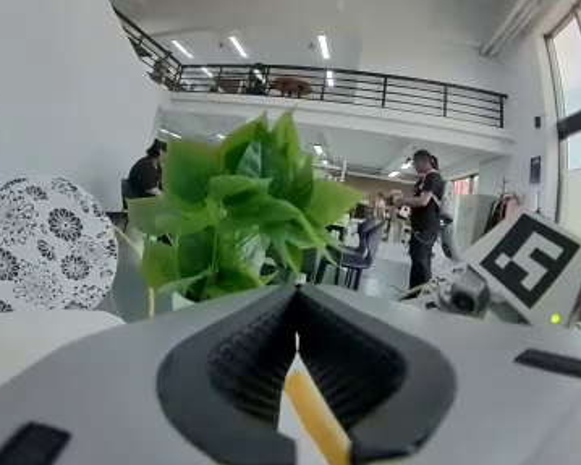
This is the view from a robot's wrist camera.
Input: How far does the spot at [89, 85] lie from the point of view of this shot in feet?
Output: 6.7 feet
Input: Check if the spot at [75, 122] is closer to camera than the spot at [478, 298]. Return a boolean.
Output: false
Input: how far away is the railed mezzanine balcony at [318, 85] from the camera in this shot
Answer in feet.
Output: 15.6 feet
